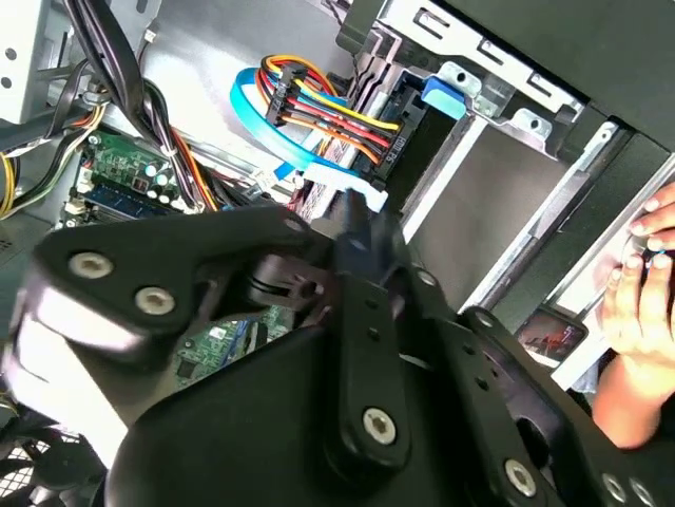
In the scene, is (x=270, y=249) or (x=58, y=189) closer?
(x=270, y=249)

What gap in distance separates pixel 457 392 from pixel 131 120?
221mm

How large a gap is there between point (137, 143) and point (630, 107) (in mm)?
296

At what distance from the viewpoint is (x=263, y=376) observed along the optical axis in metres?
0.07

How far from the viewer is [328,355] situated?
84mm

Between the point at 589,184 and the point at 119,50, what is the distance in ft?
0.66

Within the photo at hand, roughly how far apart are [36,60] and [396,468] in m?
0.17

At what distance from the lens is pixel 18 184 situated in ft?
1.02

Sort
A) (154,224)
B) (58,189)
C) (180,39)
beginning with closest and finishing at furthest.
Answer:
1. (154,224)
2. (180,39)
3. (58,189)

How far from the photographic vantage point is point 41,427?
0.33m

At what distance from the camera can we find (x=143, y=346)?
66 millimetres

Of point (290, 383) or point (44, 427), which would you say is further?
point (44, 427)

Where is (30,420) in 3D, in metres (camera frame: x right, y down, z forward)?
(-0.244, 0.135, 0.328)

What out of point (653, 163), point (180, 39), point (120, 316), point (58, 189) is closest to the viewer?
point (120, 316)

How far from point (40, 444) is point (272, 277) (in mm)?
341

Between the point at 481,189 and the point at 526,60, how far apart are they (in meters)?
0.13

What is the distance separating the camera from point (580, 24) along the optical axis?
0.13m

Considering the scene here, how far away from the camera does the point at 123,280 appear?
7.1 centimetres

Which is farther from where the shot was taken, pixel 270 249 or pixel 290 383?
pixel 270 249

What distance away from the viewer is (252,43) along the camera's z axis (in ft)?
0.94

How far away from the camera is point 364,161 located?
0.18 m

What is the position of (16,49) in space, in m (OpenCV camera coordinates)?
(-0.107, -0.067, 0.138)

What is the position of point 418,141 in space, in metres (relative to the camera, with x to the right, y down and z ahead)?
(0.033, -0.044, 0.168)
